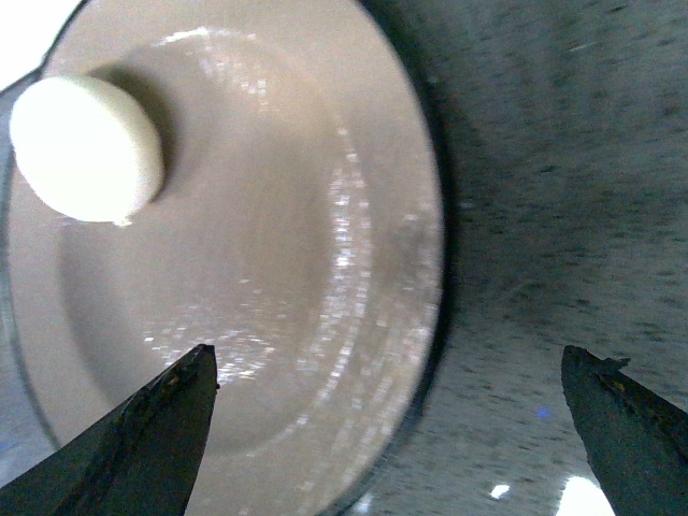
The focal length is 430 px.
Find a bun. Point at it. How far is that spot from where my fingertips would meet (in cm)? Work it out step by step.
Where the fingertips would meet: pixel (377, 359), depth ≈ 10.0 cm
Bun: pixel (87, 148), depth ≈ 17.3 cm
Ahead = object depth − fingertip depth = 17.3 − 10.0 = 7.3 cm
Right of the fingertips ≈ -11.2 cm
Down from the fingertips ≈ -6.9 cm
Distance = √(ahead² + right² + down²) = √(7.3² + (-11.2)² + (-6.9)²) = 15.0 cm
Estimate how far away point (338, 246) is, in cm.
15.0
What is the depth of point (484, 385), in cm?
14.4
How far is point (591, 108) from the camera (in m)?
0.131
